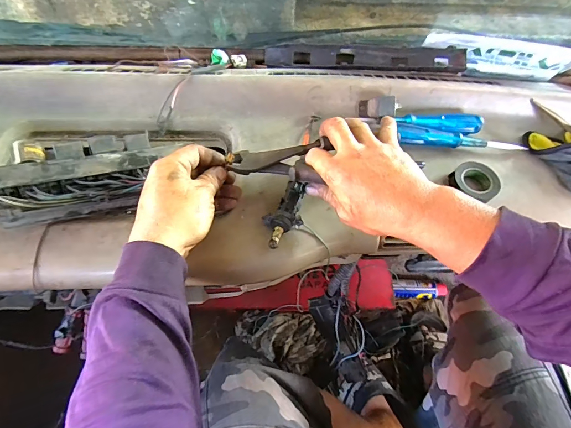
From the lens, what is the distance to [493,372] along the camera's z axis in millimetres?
425

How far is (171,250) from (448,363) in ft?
1.348

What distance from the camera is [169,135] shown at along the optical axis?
0.475 meters

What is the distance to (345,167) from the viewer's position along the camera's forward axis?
0.330 m

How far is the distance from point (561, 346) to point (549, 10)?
208.7 centimetres

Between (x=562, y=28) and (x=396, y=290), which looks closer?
(x=396, y=290)

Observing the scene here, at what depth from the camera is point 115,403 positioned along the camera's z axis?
242 mm

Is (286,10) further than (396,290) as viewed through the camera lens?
Yes

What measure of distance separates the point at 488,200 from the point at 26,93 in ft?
2.000

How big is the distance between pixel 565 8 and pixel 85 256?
2313mm

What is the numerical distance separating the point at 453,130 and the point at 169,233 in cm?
39.0

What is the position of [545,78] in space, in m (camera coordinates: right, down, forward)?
(0.402, -0.210, 0.523)

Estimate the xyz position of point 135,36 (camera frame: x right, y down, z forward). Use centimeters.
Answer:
(-23.7, -28.0, 53.4)

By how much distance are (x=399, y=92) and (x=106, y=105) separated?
1.315 ft

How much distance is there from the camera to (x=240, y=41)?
55.6 cm

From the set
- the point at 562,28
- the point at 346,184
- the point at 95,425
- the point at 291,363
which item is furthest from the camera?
the point at 562,28

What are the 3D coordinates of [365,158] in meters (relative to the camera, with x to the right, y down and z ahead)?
(0.078, -0.054, 0.332)

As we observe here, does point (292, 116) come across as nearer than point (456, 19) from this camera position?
Yes

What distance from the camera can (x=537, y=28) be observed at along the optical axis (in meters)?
1.634

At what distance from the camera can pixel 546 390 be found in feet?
1.311

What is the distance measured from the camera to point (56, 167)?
376 mm

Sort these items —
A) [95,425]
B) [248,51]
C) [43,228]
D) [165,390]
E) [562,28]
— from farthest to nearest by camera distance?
[562,28] > [248,51] > [43,228] > [165,390] > [95,425]

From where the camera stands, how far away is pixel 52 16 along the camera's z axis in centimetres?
162.7
